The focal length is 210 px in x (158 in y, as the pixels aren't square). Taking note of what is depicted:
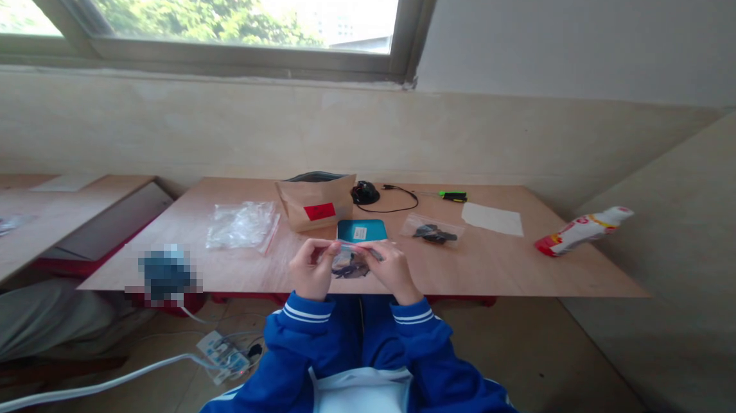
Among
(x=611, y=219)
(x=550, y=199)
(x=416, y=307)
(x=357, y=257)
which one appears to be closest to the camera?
(x=416, y=307)

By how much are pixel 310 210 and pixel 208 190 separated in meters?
0.448

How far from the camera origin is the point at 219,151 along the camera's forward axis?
65.6 centimetres

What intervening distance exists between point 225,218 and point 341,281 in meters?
0.396

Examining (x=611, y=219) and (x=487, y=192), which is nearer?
(x=611, y=219)

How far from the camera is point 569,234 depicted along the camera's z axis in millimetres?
488

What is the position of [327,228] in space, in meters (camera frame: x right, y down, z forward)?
(-0.112, 0.082, 0.554)

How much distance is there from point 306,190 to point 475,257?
0.470 metres

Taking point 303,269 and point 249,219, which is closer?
point 303,269

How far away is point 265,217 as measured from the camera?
0.568 meters

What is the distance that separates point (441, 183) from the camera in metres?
0.802

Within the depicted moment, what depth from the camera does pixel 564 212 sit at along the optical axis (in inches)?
36.17

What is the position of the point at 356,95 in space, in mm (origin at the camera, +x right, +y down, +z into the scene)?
(-30, -384, 553)

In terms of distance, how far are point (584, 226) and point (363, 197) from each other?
0.542m

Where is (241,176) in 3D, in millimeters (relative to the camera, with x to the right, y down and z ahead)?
(-465, -147, 743)

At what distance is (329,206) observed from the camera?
1.588ft

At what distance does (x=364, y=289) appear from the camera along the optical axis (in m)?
0.444

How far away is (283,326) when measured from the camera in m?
0.239

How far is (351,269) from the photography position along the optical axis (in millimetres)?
376

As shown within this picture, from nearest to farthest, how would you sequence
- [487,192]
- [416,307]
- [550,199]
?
[416,307]
[487,192]
[550,199]

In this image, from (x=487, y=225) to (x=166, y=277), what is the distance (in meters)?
0.825

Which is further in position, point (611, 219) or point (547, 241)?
point (547, 241)

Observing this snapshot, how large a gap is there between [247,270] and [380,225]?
358 millimetres
